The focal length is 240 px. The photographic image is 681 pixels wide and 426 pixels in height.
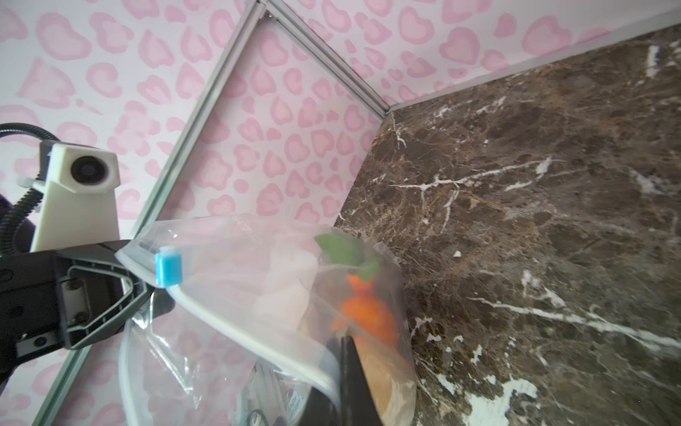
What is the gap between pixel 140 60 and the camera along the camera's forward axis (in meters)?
0.489

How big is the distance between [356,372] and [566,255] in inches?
11.09

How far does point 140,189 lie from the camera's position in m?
0.526

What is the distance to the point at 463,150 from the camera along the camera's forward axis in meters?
0.401

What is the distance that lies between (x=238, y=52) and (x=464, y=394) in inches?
26.97

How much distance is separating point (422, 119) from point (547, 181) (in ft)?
0.972

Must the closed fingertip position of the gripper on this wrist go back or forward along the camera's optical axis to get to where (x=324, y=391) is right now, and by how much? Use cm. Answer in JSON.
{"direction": "back", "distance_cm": 2.9}

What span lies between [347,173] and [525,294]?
21.18 inches

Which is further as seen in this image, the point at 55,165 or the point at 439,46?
the point at 439,46

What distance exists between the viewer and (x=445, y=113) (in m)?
0.473

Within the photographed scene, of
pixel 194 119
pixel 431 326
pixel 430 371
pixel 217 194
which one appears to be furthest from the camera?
pixel 217 194

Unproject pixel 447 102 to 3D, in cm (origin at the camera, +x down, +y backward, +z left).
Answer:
(-20.9, -48.2, -22.0)

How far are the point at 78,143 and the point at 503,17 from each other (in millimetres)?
782

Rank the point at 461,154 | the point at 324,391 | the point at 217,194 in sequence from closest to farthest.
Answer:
the point at 324,391, the point at 461,154, the point at 217,194

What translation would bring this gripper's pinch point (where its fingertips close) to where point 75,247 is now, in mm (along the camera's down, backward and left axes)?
(-27, -77, 189)

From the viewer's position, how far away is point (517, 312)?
10.00 inches

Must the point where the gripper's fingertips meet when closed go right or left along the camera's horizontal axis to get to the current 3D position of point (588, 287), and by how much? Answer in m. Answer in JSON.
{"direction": "right", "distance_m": 0.231}

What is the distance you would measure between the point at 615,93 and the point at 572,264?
188 millimetres

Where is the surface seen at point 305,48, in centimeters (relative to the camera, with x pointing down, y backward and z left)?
(-39.3, -60.9, 8.4)

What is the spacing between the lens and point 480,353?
26.6 centimetres

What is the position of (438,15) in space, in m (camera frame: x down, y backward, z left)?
(-0.311, -0.400, -0.168)

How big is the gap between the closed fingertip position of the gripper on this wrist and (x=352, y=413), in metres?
0.035

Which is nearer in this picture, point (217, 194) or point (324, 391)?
point (324, 391)

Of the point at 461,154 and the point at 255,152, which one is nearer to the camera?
the point at 461,154

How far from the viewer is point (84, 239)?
195 mm

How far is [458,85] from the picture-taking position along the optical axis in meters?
0.475

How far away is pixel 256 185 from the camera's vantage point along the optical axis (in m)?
0.626
